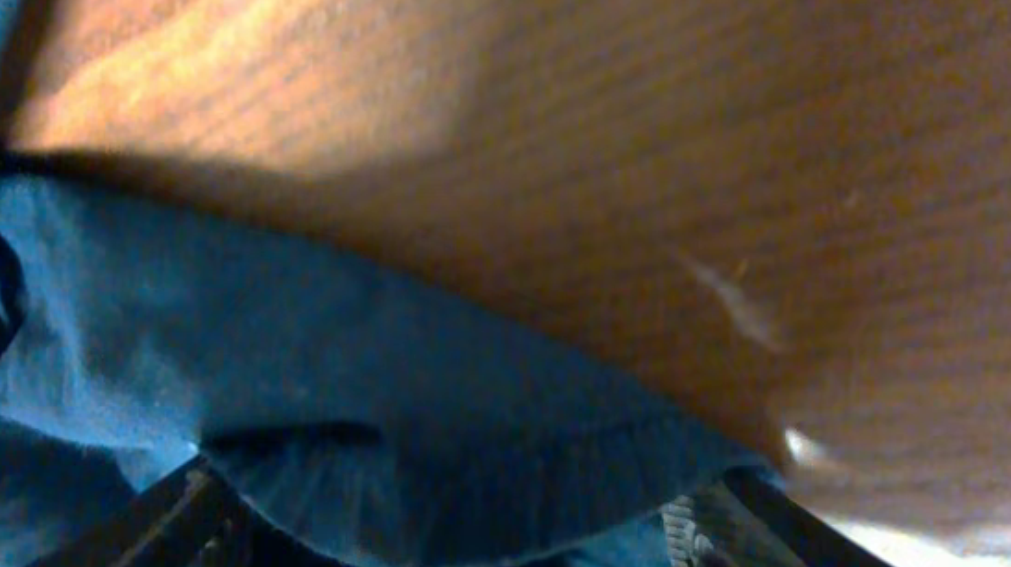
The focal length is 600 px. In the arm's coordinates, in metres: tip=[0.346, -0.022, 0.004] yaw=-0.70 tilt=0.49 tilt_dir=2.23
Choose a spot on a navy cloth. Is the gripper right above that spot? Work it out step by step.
Navy cloth: at (424, 414)
Spot straight below the gripper: (453, 483)
Error right in the image: about -0.006 m
Error up in the image: about 0.010 m
Image right, in the arm's axes = (cos(yaw), sin(yaw)) = (cos(-0.70), sin(-0.70)) = (0.765, -0.644)
Image up, in the arm's axes = (-sin(yaw), cos(yaw)) = (0.644, 0.765)
Move = error right * image right + error up * image up = -0.006 * (0.765, -0.644) + 0.010 * (0.644, 0.765) = (0.002, 0.012) m
Goal = tip + move = (0.346, -0.022) + (0.002, 0.012) = (0.348, -0.010) m
Distance to move = sqrt(0.002^2 + 0.012^2) = 0.012 m
Lined up (within 0.02 m)? 0.012 < 0.02, so yes
